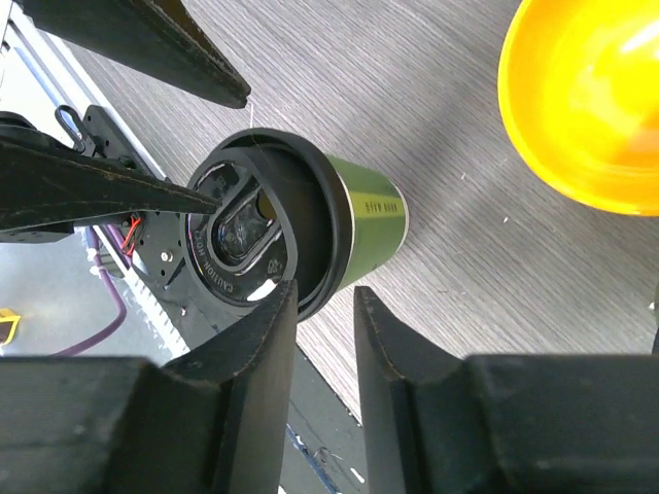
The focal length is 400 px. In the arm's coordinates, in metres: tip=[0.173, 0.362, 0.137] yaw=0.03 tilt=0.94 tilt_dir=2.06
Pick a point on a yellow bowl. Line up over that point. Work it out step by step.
Yellow bowl: pixel (580, 62)
Spot straight below the gripper: (335, 291)
Error right in the picture ~ 0.079 m
Error up in the picture ~ 0.099 m
Picture right, in the arm's axes = (cos(yaw), sin(yaw)) = (cos(0.03), sin(0.03)) = (1.000, 0.030)
Picture up, in the arm's axes = (-sin(yaw), cos(yaw)) = (-0.030, 1.000)
Move = error right * picture right + error up * picture up = 0.079 * (1.000, 0.030) + 0.099 * (-0.030, 1.000) = (0.076, 0.101) m
New position = tip + move = (0.173, 0.362) + (0.076, 0.101) = (0.249, 0.463) m
Length of the move = sqrt(0.076**2 + 0.101**2) = 0.126 m
Lined up before the move (within 0.02 m)? 0.126 >= 0.02, so no
